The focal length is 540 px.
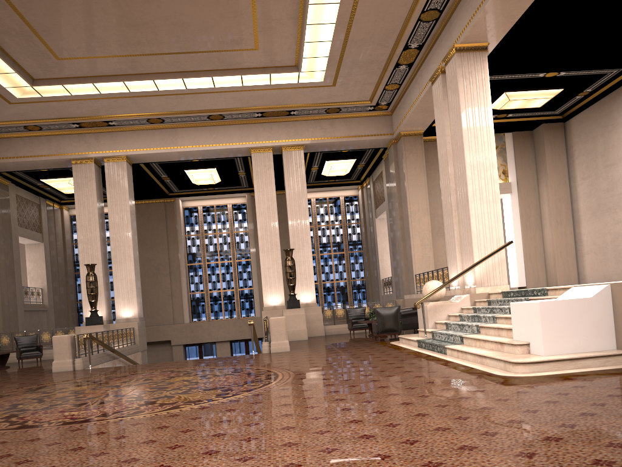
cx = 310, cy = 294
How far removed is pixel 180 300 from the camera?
2406 cm

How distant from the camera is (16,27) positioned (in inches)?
449

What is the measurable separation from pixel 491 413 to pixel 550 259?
15164 mm

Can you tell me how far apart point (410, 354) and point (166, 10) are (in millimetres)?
8703

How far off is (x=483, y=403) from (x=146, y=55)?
477 inches

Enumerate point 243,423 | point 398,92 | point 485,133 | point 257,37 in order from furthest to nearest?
point 398,92 > point 257,37 > point 485,133 > point 243,423

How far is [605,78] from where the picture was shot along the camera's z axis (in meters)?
14.6

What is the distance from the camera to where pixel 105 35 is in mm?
12041

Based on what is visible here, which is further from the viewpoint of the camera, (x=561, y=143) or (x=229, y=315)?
(x=229, y=315)

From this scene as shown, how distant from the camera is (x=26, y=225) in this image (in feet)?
67.3

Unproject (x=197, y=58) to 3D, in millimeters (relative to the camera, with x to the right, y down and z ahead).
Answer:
(-2863, -5949, 13451)

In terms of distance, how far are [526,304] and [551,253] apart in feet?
40.0

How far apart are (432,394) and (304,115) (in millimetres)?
13983

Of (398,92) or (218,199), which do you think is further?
(218,199)

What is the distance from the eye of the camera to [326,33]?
12.5 meters

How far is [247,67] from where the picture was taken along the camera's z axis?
14.2 meters

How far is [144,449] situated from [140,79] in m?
12.6

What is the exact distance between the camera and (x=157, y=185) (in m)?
21.7

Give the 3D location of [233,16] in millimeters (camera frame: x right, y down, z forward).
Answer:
(-1695, -6083, 11711)

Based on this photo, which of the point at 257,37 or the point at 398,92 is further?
the point at 398,92

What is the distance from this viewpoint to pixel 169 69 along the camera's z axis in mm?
13919

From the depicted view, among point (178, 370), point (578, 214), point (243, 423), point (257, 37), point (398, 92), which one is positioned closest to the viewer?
point (243, 423)

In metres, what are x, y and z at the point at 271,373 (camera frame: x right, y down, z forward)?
(-0.63, 1.23, 8.47)
